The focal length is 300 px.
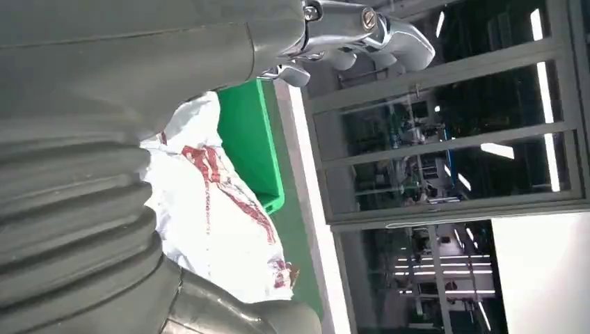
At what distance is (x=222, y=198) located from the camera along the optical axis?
0.253 metres

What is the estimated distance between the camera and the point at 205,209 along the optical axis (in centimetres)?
23.0

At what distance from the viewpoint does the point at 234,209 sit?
0.855ft

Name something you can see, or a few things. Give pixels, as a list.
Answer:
- green box (247,140)
